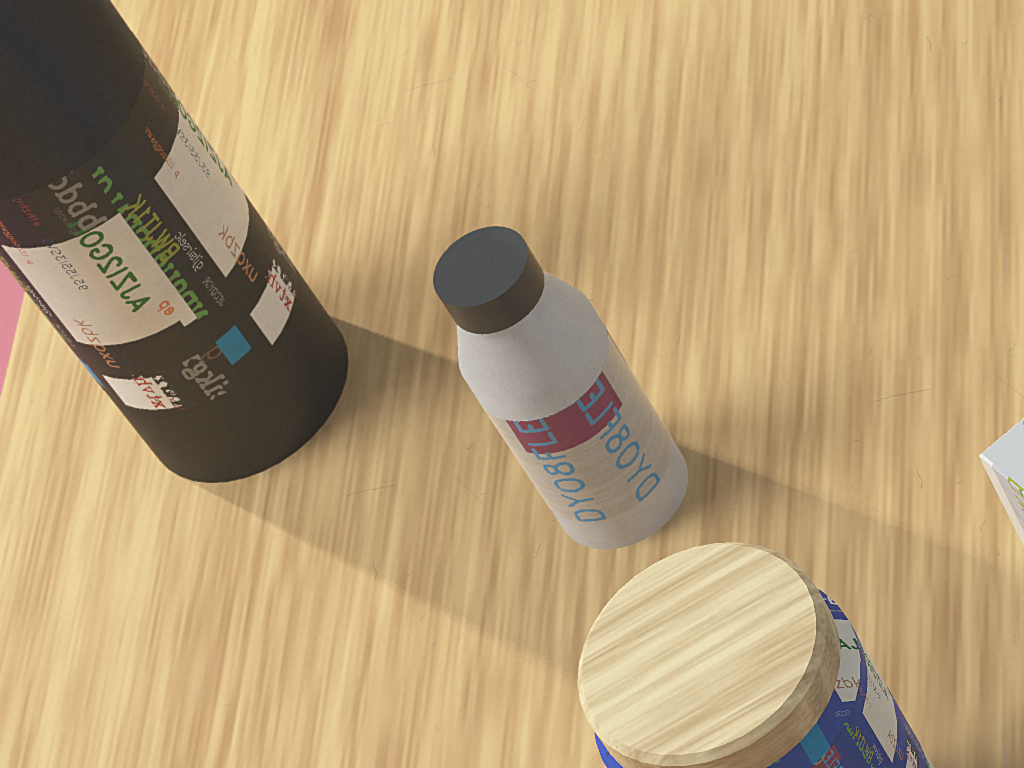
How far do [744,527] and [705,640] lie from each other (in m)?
0.190

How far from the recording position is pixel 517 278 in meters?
0.978

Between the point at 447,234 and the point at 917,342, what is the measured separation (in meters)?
0.191

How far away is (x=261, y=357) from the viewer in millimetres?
1107

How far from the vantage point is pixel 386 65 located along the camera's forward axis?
4.064 ft

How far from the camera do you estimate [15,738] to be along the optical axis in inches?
43.55

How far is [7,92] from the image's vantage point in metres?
1.004

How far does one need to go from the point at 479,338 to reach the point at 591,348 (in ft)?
0.113

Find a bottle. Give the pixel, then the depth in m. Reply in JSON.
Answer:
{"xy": [559, 392], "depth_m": 0.999}

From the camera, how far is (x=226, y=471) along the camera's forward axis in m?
1.135

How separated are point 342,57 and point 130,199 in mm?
222

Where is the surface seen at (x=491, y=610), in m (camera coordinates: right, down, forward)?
(-0.006, 0.071, 1.059)

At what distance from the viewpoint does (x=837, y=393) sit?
1.057 metres

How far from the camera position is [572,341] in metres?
0.996

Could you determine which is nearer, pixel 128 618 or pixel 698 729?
pixel 698 729

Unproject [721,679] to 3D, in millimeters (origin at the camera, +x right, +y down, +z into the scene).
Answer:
(52, 73, 842)

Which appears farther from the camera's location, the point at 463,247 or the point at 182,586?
the point at 182,586

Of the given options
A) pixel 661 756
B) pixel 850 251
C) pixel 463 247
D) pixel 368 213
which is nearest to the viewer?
pixel 661 756
